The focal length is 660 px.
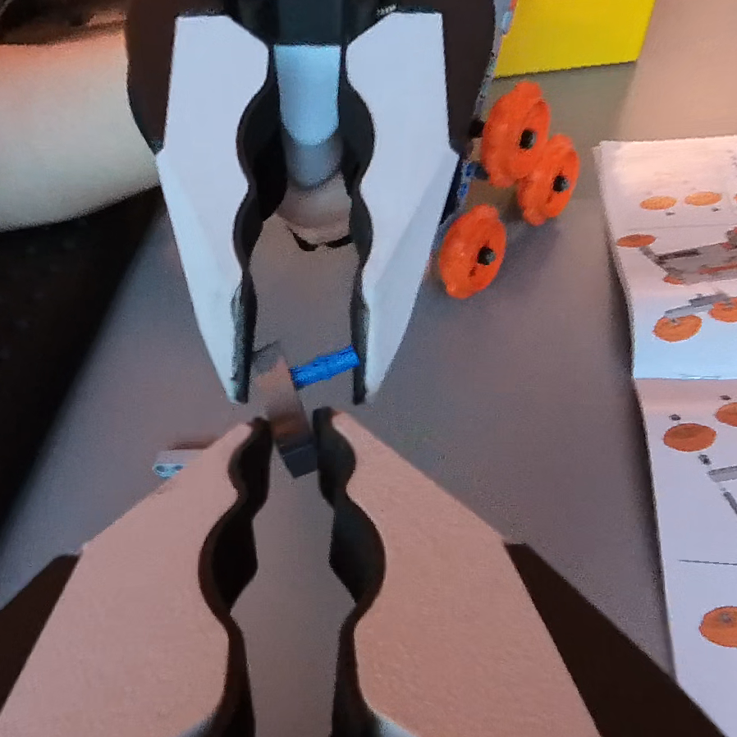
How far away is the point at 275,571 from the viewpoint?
0.22 metres

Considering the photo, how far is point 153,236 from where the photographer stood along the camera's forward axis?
0.40 m

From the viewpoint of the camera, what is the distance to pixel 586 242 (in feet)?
1.13

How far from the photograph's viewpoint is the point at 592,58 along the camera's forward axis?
47.3 cm

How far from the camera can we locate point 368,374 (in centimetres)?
15.6

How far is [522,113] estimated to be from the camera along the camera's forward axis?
29.1 centimetres

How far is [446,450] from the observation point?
256mm

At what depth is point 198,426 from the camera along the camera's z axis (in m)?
0.28

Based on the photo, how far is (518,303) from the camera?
1.035ft
